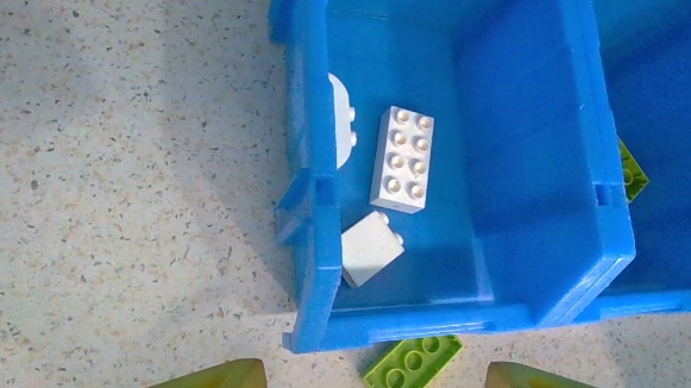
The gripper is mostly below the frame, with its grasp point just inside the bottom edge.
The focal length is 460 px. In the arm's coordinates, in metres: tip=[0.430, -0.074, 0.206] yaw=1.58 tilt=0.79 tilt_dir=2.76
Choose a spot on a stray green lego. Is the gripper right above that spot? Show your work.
Stray green lego: pixel (409, 365)
Going straight down, the gripper lands at: (256, 350)
Error right in the picture: about 0.093 m
Error up in the picture: about -0.010 m
Picture right, in the arm's axes = (cos(yaw), sin(yaw)) = (cos(1.58), sin(1.58)) = (-0.009, 1.000)
Picture up, in the arm's axes = (-sin(yaw), cos(yaw)) = (-1.000, -0.009)
Move = error right * picture right + error up * picture up = 0.093 * (-0.009, 1.000) + (-0.010) * (-1.000, -0.009) = (0.009, 0.093) m
New position = tip + move = (0.430, -0.074) + (0.009, 0.093) = (0.439, 0.019) m
Length of the move = sqrt(0.009^2 + 0.093^2) = 0.093 m
Lined up (within 0.02 m)? 0.093 >= 0.02, so no
